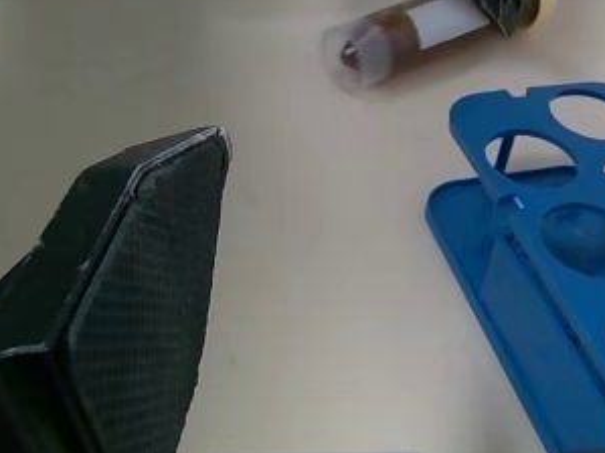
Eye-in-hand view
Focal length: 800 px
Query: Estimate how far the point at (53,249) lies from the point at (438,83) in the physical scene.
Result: around 25.9 centimeters
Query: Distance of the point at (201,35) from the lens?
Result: around 32.8 centimeters
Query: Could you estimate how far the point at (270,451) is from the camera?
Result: around 20.4 centimeters
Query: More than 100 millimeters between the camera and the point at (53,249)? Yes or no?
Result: no
